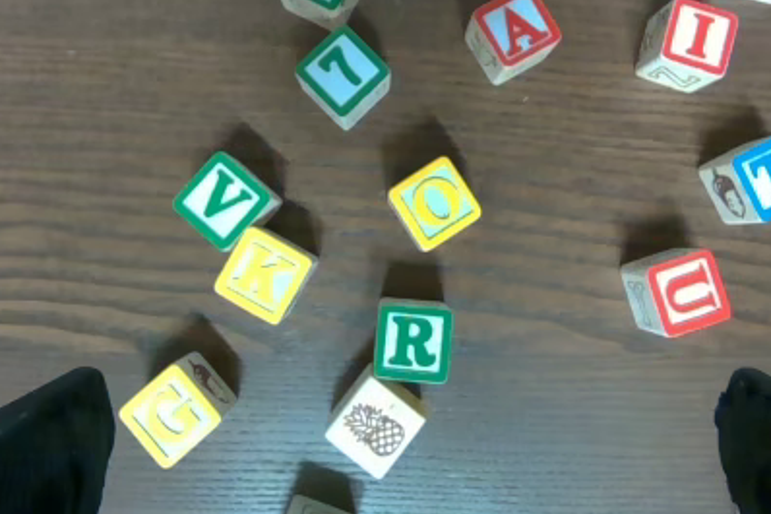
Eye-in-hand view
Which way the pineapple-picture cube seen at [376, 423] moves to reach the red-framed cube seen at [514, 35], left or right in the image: right.
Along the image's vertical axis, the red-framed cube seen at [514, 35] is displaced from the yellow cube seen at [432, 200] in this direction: up.
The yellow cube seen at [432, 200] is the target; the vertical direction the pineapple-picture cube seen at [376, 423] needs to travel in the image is up.
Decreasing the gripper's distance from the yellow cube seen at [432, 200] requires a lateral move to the right.
